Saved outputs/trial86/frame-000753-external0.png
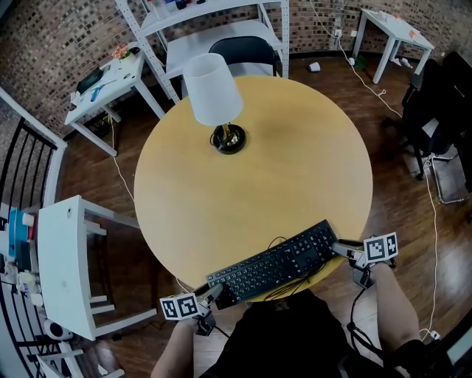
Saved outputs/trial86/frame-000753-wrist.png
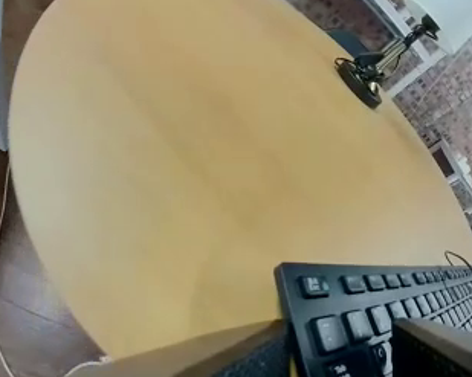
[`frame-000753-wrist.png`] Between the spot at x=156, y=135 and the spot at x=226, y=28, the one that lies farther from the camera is the spot at x=226, y=28.
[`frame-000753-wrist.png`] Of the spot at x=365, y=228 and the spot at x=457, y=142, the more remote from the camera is the spot at x=457, y=142.
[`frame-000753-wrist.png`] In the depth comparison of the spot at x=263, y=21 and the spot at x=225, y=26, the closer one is the spot at x=225, y=26.
